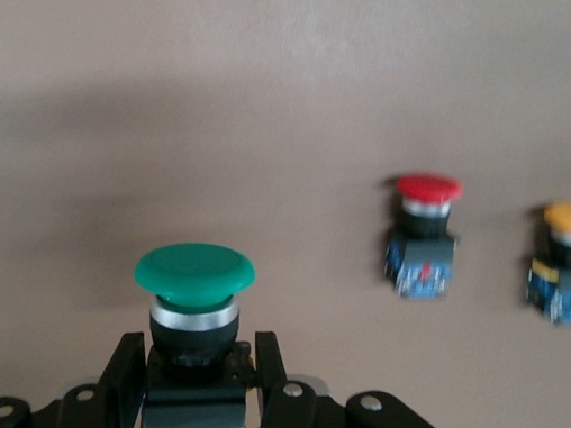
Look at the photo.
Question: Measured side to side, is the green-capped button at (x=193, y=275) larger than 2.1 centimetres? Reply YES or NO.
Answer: YES

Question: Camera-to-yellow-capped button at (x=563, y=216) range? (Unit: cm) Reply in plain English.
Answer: The distance from the camera to the yellow-capped button at (x=563, y=216) is 28.0 centimetres.

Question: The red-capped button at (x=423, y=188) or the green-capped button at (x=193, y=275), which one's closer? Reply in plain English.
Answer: From the camera's viewpoint, the closer of the green-capped button at (x=193, y=275) and the red-capped button at (x=423, y=188) is the green-capped button.

